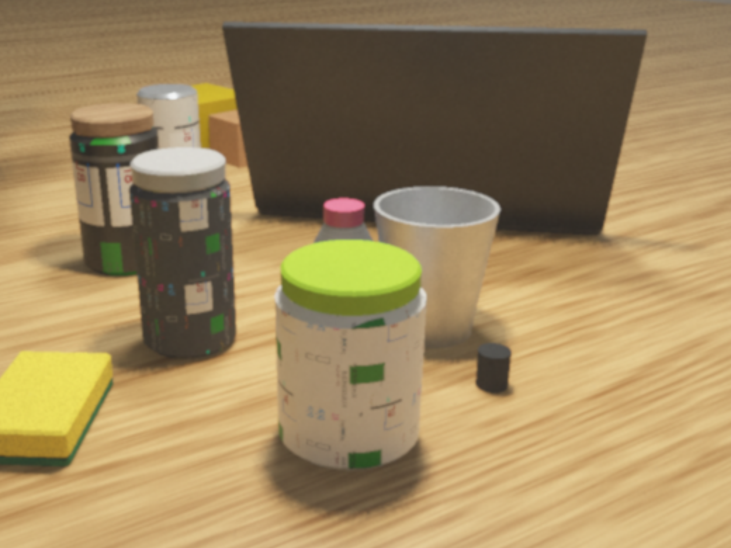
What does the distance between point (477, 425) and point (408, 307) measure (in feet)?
0.389

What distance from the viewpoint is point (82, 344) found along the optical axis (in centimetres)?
64.6

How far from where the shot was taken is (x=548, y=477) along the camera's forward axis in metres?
0.511

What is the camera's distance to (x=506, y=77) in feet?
2.510

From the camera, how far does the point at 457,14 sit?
2643 mm

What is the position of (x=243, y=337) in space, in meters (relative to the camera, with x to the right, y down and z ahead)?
(-0.094, 0.049, 0.663)

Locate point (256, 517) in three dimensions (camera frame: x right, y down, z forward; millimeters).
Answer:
(-59, 133, 468)

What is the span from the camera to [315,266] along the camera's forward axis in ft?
1.626

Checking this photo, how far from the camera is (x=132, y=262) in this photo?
0.760 meters

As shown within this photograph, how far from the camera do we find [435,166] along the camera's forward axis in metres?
0.849

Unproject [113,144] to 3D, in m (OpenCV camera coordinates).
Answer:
(-0.212, -0.110, 0.716)

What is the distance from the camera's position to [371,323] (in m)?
0.470

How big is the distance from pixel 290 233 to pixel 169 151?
0.269m

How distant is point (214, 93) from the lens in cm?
116.1
